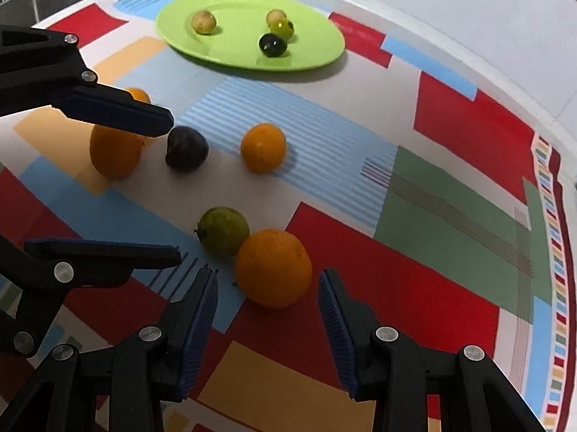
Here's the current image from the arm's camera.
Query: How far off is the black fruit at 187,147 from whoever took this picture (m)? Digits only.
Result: 0.181
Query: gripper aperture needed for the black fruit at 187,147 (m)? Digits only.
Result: 0.026
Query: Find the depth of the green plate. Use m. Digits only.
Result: 0.313
